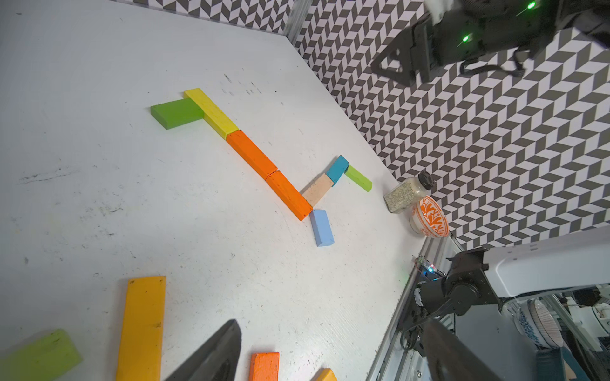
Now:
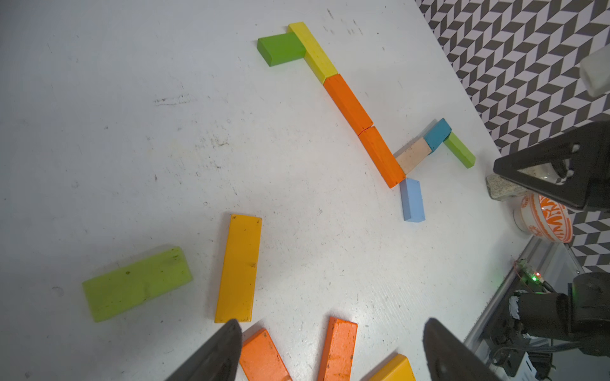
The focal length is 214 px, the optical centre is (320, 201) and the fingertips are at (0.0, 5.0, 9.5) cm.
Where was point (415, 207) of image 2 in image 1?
[324, 233]
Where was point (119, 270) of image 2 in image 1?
out of view
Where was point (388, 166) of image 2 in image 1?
[295, 202]
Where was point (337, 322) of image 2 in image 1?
[257, 356]
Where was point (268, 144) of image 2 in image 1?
[170, 202]
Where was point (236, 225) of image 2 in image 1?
[135, 289]
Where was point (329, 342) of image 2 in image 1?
[252, 378]
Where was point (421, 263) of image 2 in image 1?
[336, 280]
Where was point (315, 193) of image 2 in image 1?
[225, 239]
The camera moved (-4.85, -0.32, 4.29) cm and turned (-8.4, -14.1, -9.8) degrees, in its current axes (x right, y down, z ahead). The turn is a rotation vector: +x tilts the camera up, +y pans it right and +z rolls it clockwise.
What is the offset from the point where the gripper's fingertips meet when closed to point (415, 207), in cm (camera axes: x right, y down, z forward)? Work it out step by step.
Same point in image 1: (324, 233)
Lens distortion: small
With the camera's turn undone = (324, 233) rotated by (8.4, 14.1, 9.8) degrees = (374, 207)
Disparity in x = 374 - 415 = -41 px
Pixels from centre = 374 - 320 = 54 px
Depth = (focal length * move right - pixels from centre * move ahead) / disparity = (214 * (-4.85) - 54 * 4.29) / (-41) = (-1037.9 - 231.66) / (-41) = -1269.56 / (-41) = 31.0 cm
Right of the camera ~ 13.7 cm
Down from the camera ~ 0.7 cm
Offset = (right, down, depth) - fingertips = (13.7, 0.7, 31.0) - (0.0, 5.0, 9.5) = (13.7, -4.3, 21.5) cm
Is that point where the fingertips would close? no
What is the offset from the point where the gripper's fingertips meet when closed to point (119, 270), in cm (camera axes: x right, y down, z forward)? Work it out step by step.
Same point in image 1: out of view, so can't triangulate
Estimated depth ~ 16.0 cm
Right of the camera ~ -15.2 cm
Down from the camera ~ 4.8 cm
Offset = (right, down, depth) - fingertips = (-15.2, 4.8, 16.0) - (0.0, 5.0, 9.5) = (-15.2, -0.2, 6.5) cm
Is that point where the fingertips would close? no
